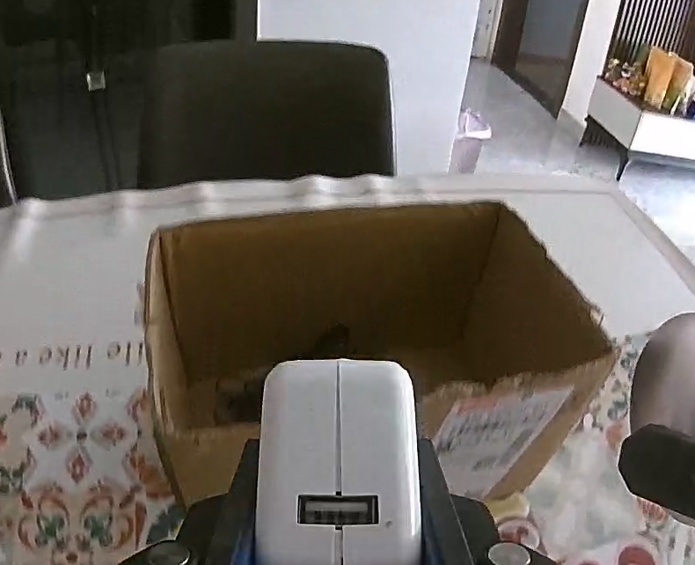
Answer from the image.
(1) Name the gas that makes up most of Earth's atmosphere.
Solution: Nitrogen
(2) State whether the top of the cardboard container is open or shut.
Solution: Open
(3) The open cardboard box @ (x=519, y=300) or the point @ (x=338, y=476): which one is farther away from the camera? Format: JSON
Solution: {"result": "open cardboard box"}
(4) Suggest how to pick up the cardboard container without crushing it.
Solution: Grip one wall gently by its rim.
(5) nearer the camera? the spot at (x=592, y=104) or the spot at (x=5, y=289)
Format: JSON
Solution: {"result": "spot at (x=5, y=289)"}
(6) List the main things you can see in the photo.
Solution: A cardboard box on a patterned tabletop, a dark chair, a small bin, a low white cabinet with items on it, and part of a white and black gripper.
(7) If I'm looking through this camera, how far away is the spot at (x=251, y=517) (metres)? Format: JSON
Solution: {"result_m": 0.09}
